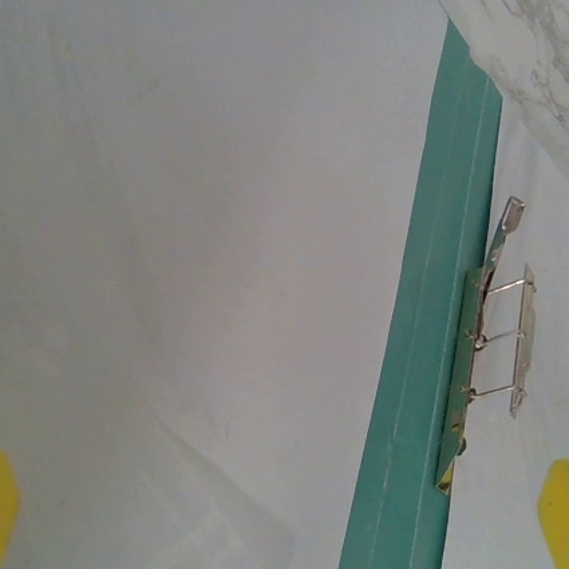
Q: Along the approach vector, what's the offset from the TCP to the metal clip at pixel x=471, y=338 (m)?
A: 0.128 metres
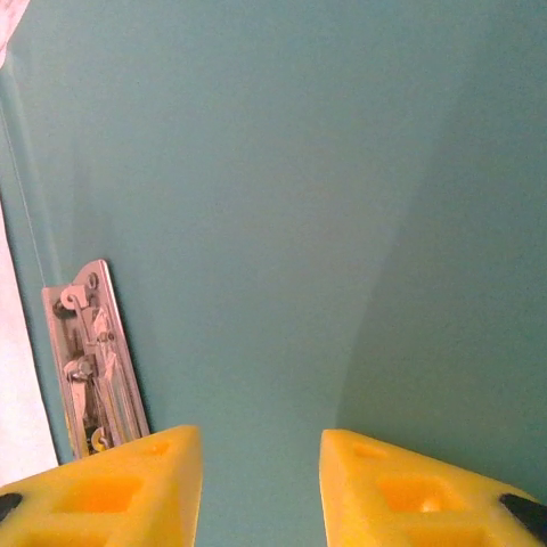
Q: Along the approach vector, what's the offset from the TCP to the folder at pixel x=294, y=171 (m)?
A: 0.025 metres
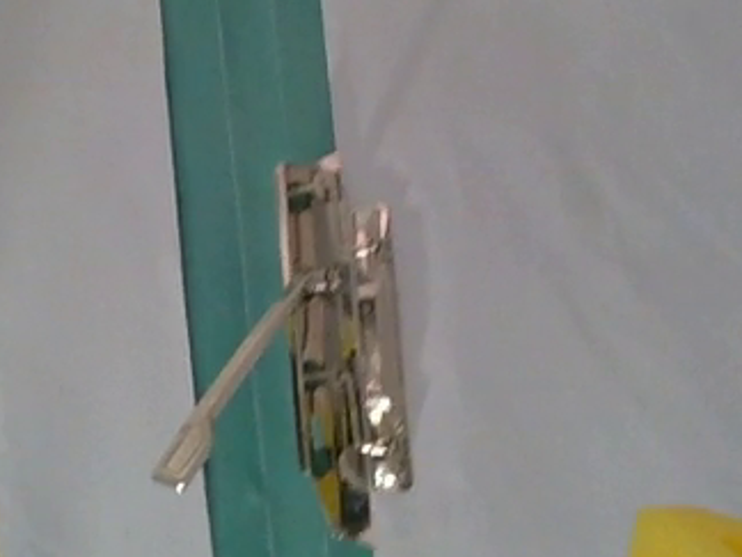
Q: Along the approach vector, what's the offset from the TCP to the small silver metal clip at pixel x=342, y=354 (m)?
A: 0.120 metres
